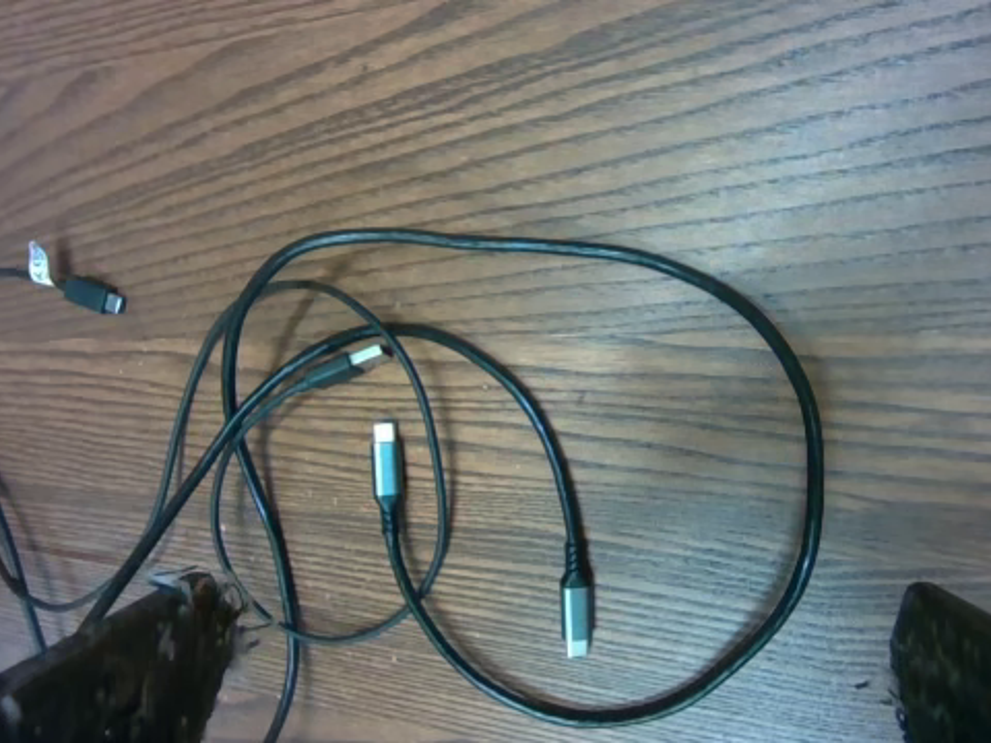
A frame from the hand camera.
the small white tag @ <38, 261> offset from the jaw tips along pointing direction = 229 mm
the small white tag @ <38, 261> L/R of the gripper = left
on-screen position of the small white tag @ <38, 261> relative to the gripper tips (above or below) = above
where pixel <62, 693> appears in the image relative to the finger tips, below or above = below
